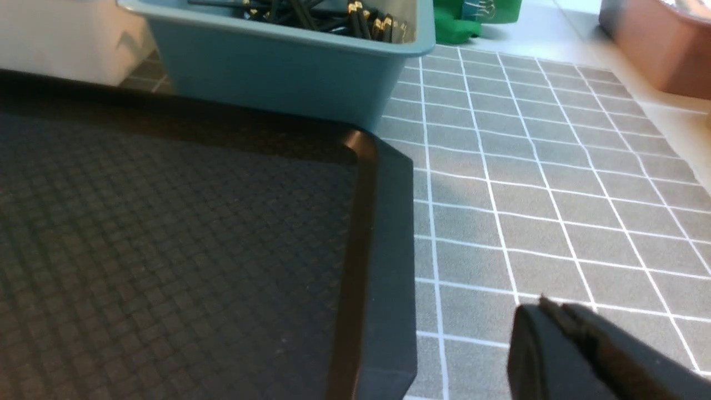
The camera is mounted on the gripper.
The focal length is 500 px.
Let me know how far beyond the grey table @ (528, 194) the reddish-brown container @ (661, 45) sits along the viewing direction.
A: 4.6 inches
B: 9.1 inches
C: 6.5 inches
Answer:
C
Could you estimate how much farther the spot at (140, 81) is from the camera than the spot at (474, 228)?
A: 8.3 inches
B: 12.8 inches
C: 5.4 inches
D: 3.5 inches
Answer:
D
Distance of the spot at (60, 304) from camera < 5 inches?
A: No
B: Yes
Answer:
A
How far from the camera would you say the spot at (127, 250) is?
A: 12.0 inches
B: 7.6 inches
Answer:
A
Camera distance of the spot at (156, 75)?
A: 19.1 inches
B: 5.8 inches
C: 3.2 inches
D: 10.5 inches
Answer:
A
